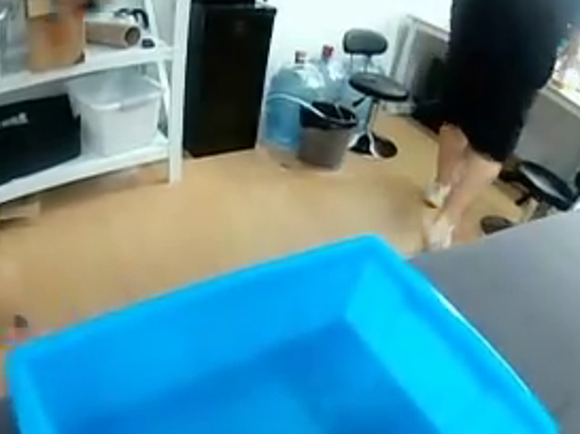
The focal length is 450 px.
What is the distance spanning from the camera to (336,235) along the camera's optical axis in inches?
64.18

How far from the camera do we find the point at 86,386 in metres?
0.194

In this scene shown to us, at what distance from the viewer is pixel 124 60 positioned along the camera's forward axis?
134.2 cm

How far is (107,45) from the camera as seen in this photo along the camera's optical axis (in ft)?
4.575

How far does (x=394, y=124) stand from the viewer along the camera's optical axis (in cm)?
273.1

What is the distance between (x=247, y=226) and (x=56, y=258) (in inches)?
26.03

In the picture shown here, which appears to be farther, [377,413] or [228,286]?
[377,413]

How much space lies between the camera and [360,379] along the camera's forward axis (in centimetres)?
27.0

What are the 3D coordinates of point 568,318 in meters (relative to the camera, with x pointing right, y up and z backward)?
(0.278, -0.082, -0.376)

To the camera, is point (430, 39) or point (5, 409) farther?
point (430, 39)

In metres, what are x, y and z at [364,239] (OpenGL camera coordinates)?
(0.046, -0.013, -0.275)

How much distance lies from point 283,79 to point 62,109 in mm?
946

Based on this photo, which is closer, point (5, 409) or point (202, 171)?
point (5, 409)

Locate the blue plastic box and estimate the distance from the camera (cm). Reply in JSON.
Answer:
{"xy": [128, 384], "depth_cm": 21.3}

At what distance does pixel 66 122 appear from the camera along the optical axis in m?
1.481

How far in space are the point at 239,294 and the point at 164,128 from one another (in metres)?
1.586

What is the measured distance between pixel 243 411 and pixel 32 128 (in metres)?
1.529

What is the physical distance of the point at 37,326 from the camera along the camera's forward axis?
3.516 feet
